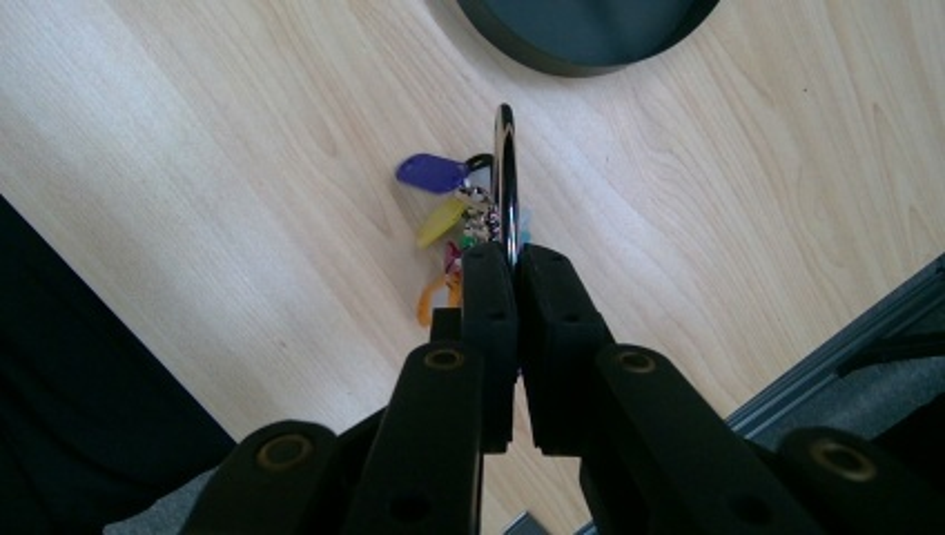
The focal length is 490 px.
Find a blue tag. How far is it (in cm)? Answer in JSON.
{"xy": [429, 172], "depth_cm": 25.2}
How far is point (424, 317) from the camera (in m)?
0.260
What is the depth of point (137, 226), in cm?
23.4
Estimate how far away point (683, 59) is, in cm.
27.2
